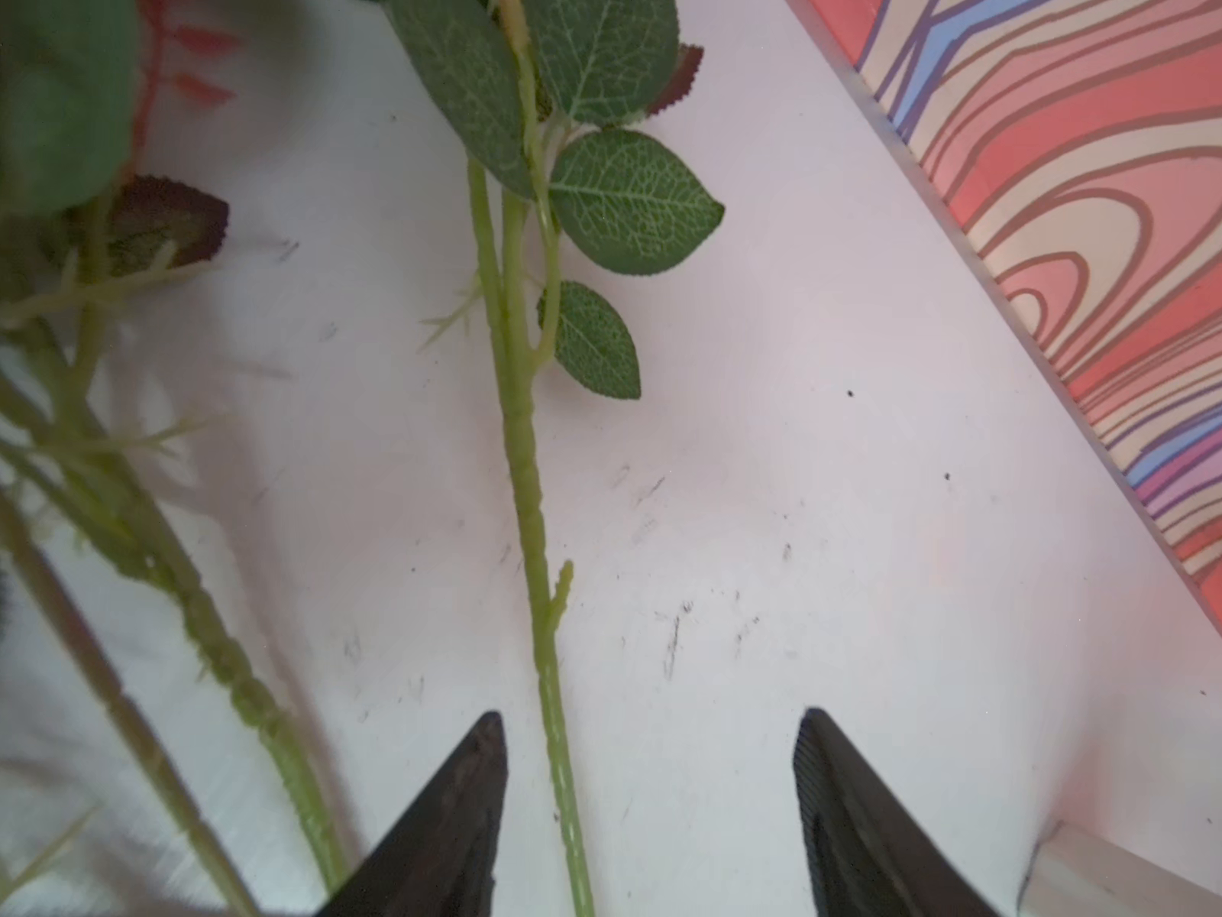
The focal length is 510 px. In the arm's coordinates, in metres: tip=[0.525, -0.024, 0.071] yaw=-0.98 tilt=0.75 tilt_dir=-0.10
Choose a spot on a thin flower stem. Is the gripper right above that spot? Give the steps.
Thin flower stem: pixel (44, 584)
Going straight down, the gripper lands at: (554, 665)
Gap right in the picture ≈ -0.097 m
Gap up in the picture ≈ 0.028 m
Picture right, in the arm's axes = (cos(yaw), sin(yaw)) = (cos(-0.98), sin(-0.98)) = (0.557, -0.830)
Picture up, in the arm's axes = (-sin(yaw), cos(yaw)) = (0.830, 0.557)
Move = gap right × picture right + gap up × picture up = -0.097 × (0.557, -0.830) + 0.028 × (0.830, 0.557) = (-0.031, 0.096) m
New position = tip + move = (0.525, -0.024) + (-0.031, 0.096) = (0.494, 0.072) m
Distance to move = √((-0.031)² + 0.096²) = 0.101 m
Lined up (within 0.02 m)? 0.101 ≥ 0.02, so no
